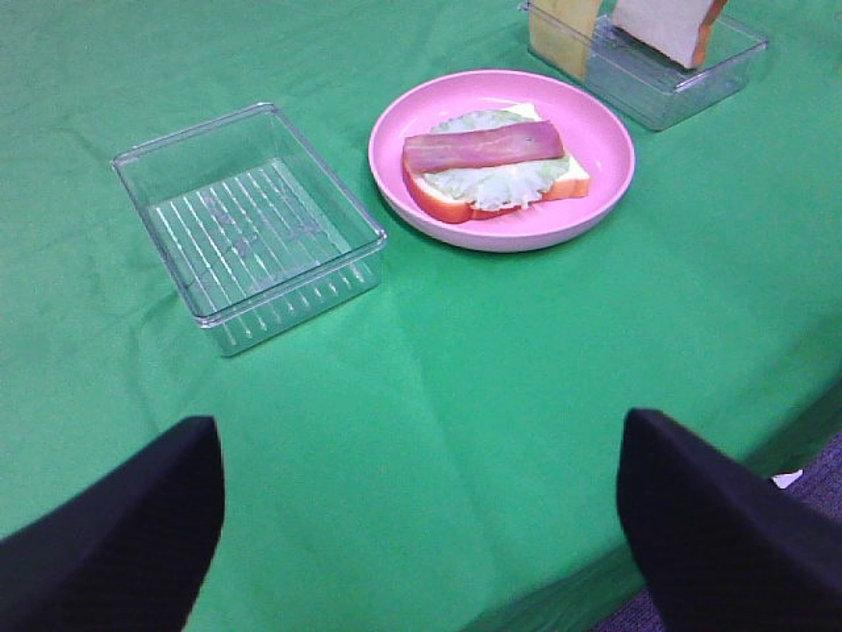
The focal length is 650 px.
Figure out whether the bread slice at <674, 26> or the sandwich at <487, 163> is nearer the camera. the sandwich
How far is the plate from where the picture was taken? 54.9 cm
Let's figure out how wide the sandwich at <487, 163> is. 12.9 cm
